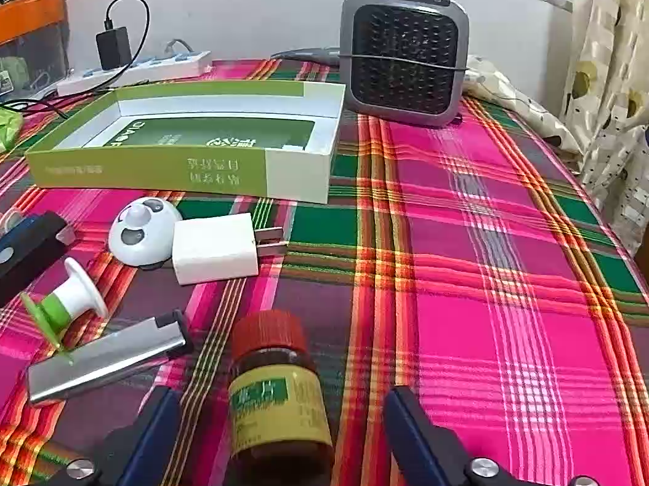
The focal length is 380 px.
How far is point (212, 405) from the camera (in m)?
0.138
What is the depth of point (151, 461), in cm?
8.6
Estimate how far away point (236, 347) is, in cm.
13.1
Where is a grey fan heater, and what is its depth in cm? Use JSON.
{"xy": [405, 40], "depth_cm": 25.6}
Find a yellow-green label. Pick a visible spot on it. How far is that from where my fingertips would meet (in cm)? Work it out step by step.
Where the fingertips would meet: at (281, 400), depth ≈ 12.9 cm
Yellow-green label: at (275, 401), depth ≈ 10.6 cm
Forward = object depth - fingertip depth = 10.6 - 12.9 = -2.3 cm
Right of the fingertips ≈ -0.2 cm
Down from the fingertips ≈ -0.6 cm
Distance = sqrt(forward^2 + right^2 + down^2) = sqrt((-2.3)^2 + (-0.2)^2 + (-0.6)^2) = 2.4 cm
